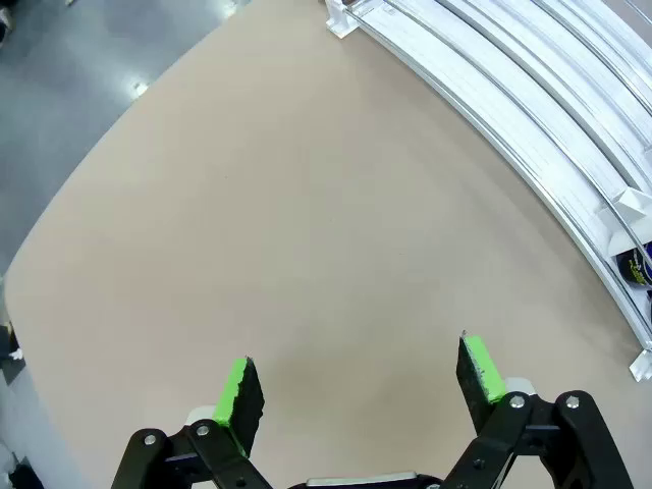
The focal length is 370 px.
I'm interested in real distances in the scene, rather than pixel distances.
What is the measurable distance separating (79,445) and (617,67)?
0.628 metres

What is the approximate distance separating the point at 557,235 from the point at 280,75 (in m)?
0.244

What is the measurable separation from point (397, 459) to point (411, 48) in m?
0.305

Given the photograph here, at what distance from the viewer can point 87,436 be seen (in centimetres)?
28.6

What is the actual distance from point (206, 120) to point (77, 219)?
0.167 meters

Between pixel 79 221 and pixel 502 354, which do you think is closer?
pixel 502 354

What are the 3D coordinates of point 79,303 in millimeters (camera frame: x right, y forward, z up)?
(-237, 299, -52)

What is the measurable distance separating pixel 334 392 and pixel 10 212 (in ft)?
7.379

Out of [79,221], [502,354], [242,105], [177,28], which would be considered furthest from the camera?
[177,28]

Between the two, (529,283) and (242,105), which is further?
(242,105)

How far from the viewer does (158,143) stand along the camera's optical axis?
29.5 cm

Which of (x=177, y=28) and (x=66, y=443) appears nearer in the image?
(x=66, y=443)

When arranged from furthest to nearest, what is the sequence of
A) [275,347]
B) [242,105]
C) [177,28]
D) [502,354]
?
[177,28] → [242,105] → [275,347] → [502,354]

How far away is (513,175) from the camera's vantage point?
9.17 inches

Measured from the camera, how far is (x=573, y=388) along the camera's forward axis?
20.8cm

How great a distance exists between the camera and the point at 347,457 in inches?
9.31

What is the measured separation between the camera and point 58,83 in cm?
158.5

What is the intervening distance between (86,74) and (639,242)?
221.3 centimetres

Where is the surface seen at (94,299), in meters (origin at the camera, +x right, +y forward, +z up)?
(-0.215, 0.295, -0.046)

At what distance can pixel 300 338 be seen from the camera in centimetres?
25.2

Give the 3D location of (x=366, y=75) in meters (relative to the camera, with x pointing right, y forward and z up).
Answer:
(0.031, 0.262, 0.134)

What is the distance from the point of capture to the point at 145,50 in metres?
1.452

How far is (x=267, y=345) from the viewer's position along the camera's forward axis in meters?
0.257
